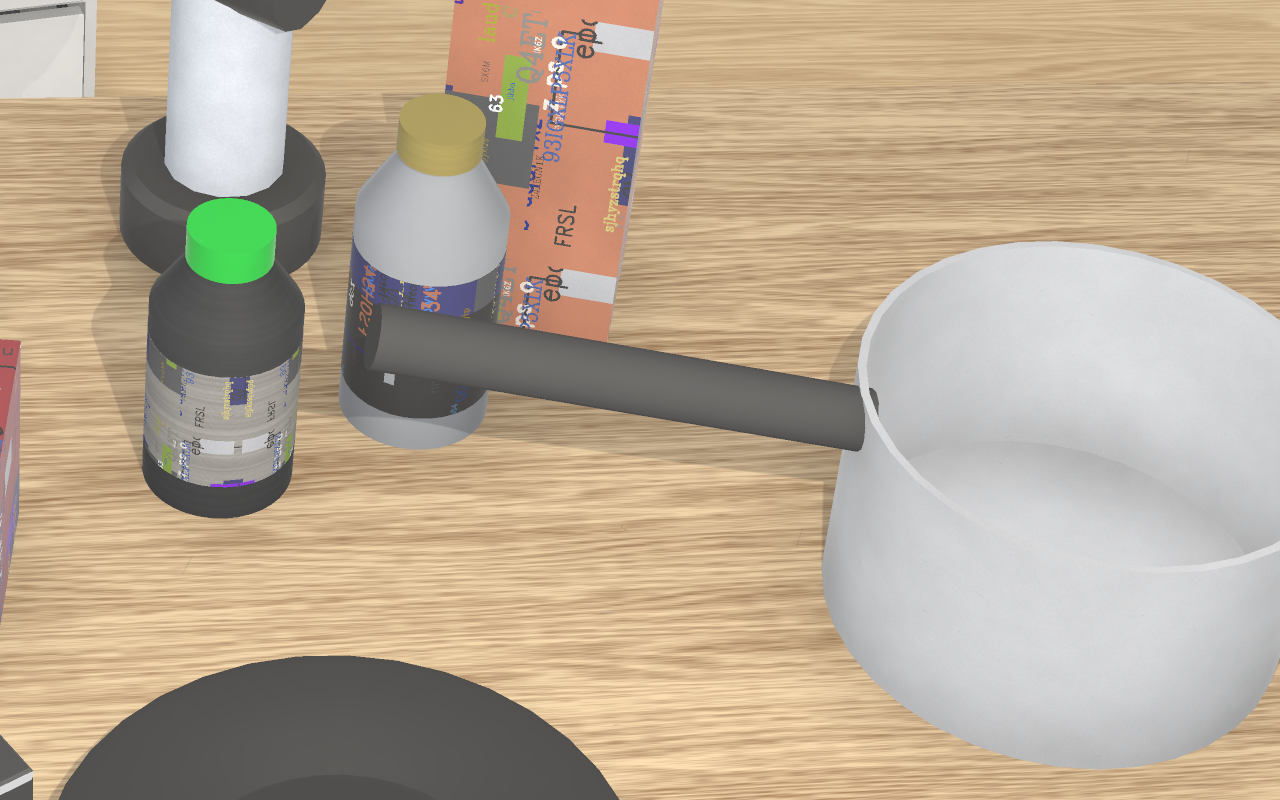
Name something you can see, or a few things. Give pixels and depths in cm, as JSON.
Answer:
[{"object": "pot", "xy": [1028, 440], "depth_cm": 130.6}]

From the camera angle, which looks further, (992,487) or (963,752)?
(992,487)

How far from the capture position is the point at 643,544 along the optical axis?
49.02 inches

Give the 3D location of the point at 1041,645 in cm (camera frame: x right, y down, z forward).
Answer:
(13.2, 8.1, 115.1)

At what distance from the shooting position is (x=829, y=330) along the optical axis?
134.9 centimetres

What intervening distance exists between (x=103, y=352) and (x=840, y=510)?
283mm

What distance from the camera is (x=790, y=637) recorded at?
1.219 metres

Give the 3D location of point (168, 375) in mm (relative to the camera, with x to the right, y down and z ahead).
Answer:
(-160, -8, 1193)

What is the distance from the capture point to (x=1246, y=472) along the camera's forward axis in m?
1.265

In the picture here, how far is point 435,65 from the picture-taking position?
263.8cm

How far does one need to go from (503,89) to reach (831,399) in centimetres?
17.7

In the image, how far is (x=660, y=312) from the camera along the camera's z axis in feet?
4.411

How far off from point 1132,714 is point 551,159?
0.291m

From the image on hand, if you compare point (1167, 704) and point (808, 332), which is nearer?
point (1167, 704)

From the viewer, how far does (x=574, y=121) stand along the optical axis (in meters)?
1.255

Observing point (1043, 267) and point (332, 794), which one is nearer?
point (332, 794)

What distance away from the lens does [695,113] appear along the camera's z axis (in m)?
1.445

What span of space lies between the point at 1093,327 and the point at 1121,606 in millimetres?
166
